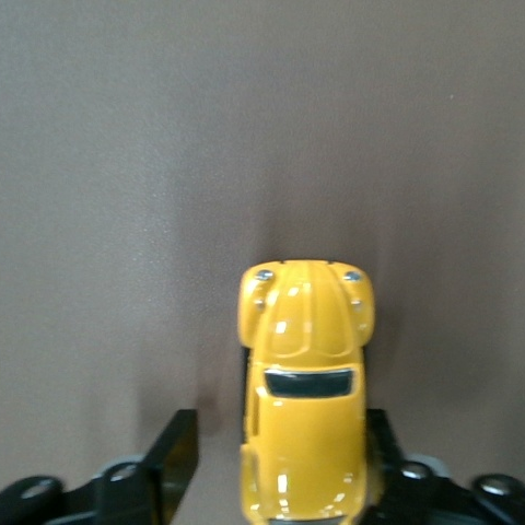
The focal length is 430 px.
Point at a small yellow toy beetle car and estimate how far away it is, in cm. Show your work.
Position in the image: (303, 383)
Endpoints: (245, 392), (364, 392)
Size in pixels = 364 - 245 = 119 px
Real size ~ 3.8 cm
Depth = focal length * real size / size in pixels = 430 * 3.8 / 119 = 13.7 cm
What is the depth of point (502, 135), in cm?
16.9
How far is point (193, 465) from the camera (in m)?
0.159
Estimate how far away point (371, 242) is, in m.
0.167
